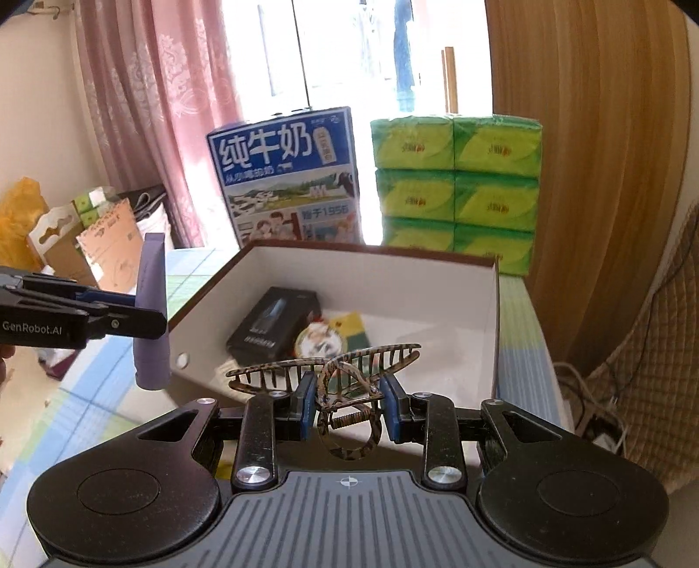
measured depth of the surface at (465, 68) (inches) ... 23.4
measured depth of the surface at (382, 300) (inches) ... 17.4
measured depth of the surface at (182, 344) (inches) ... 13.9
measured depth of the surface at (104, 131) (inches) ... 51.2
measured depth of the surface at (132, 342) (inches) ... 19.4
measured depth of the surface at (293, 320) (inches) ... 16.5
